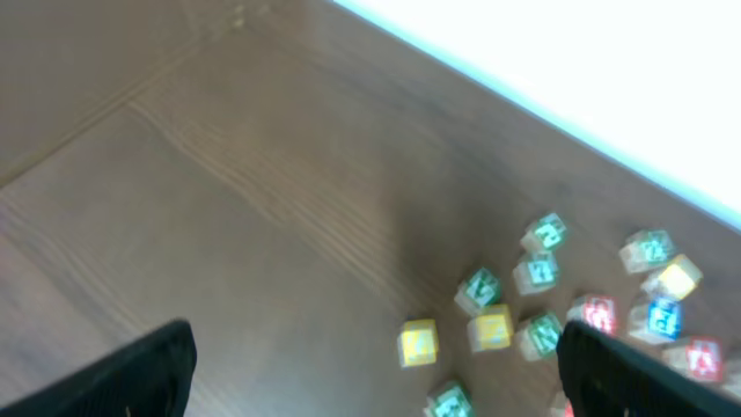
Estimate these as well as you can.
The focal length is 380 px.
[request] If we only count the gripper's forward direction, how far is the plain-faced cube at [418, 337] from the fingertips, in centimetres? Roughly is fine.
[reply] Roughly 20 centimetres.
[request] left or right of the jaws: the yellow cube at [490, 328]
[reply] Right, I think.
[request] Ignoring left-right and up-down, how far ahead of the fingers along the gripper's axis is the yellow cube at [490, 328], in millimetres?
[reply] Roughly 210 millimetres ahead of the tips.
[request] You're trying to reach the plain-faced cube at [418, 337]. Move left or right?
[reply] Going by the photo, right.
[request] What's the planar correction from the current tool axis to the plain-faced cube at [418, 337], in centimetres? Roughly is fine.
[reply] It's 4 centimetres right and 20 centimetres down in the gripper's frame.
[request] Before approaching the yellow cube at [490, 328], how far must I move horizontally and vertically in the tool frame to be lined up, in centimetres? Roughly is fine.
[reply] The sideways and vertical offset from the gripper's axis to the yellow cube at [490, 328] is 12 centimetres right and 20 centimetres down.
